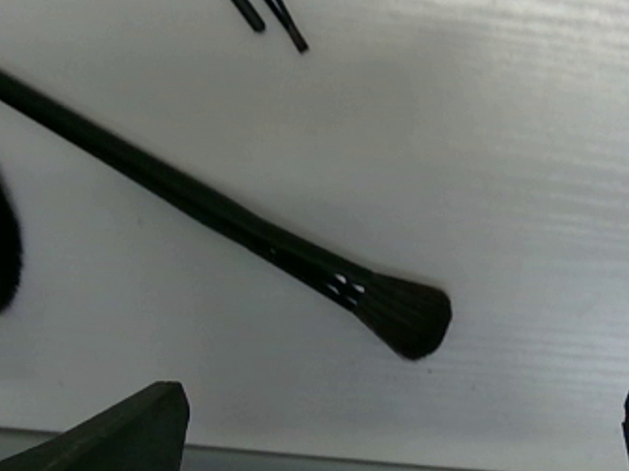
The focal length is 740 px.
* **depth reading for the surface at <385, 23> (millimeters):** 230
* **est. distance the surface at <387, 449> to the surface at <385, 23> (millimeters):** 147
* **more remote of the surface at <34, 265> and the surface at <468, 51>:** surface at <34, 265>
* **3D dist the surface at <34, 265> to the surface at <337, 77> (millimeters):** 123
